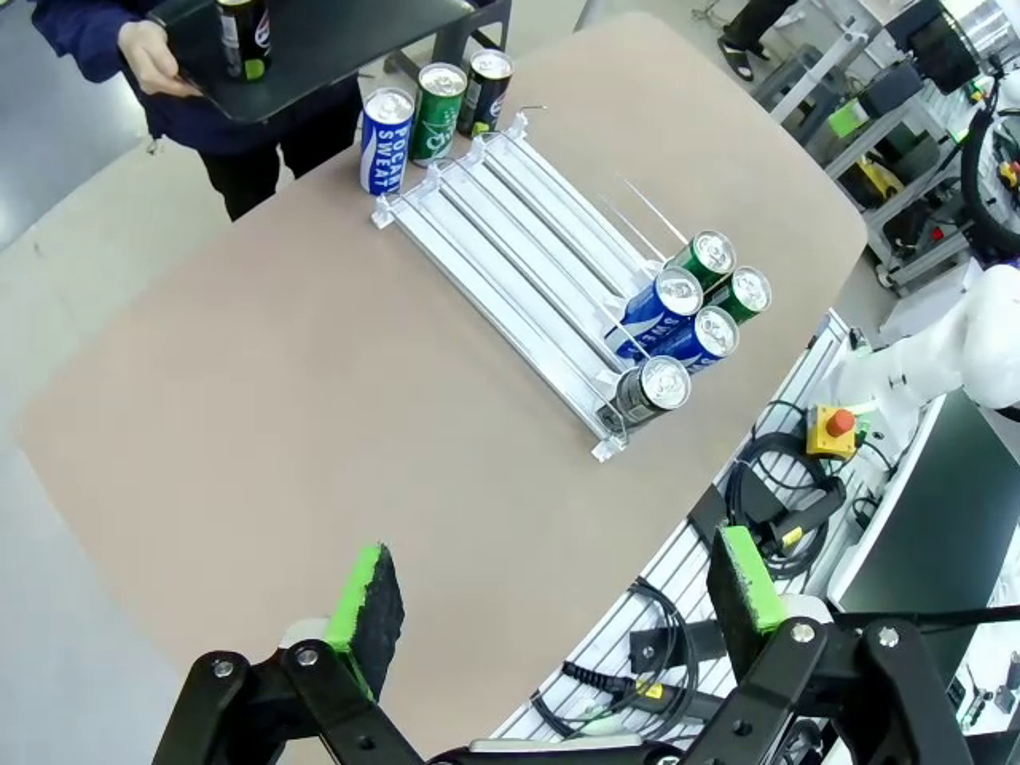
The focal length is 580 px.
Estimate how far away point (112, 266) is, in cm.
137.1
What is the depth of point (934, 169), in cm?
160.1
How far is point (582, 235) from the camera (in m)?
0.690
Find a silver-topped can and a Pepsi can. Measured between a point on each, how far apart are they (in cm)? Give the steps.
Silver-topped can: at (654, 389), depth: about 52.1 cm
Pepsi can: at (663, 306), depth: about 53.4 cm
Difference across the image: about 8.0 cm
Depth difference = 53.4 - 52.1 = 1.3 cm
Distance = sqrt(difference across the image^2 + depth difference^2) = sqrt(8.0^2 + 1.3^2) = 8.1 cm
